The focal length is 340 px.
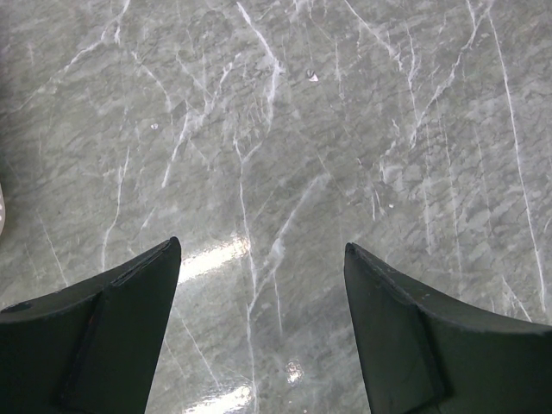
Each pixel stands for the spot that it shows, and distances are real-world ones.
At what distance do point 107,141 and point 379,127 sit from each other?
0.931 ft

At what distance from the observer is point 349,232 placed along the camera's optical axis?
332 mm

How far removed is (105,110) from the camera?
0.355 m

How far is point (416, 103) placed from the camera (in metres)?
0.359

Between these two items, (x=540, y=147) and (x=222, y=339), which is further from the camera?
(x=540, y=147)

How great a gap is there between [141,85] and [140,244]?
0.171 m

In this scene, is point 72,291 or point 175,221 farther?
point 175,221

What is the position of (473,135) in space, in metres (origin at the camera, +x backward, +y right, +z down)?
(-0.353, 0.210, -0.077)

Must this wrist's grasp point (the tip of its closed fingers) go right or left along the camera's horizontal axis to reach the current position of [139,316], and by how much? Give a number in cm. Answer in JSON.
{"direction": "left", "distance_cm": 3.7}

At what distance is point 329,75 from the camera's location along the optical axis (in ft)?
1.197

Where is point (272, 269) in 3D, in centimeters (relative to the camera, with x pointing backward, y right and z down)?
(-32.5, -0.3, 5.8)

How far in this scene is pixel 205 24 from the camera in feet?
1.233

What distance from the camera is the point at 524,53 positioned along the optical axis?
0.372m

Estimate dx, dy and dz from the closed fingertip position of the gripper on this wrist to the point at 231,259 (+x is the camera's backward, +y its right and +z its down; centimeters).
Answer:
(-17.7, -3.6, 3.0)

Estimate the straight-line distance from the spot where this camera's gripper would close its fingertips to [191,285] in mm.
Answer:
195

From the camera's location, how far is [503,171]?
34.5 centimetres

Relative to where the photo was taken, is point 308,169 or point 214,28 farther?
point 214,28

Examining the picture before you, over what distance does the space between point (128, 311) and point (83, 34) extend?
1.286 ft

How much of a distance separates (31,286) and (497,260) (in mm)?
452

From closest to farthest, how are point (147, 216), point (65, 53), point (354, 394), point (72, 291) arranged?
point (72, 291), point (354, 394), point (147, 216), point (65, 53)

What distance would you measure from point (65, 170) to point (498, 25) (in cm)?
50.0

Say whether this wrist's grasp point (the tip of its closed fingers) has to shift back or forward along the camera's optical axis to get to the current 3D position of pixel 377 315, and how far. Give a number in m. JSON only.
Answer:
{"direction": "back", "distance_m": 0.045}

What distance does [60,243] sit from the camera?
0.328 metres

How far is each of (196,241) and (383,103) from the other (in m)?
0.243

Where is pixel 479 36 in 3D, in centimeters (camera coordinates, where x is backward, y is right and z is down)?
(-37.6, 23.1, -19.4)

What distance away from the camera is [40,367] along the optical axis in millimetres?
63

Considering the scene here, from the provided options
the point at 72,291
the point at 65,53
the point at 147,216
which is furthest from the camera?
the point at 65,53
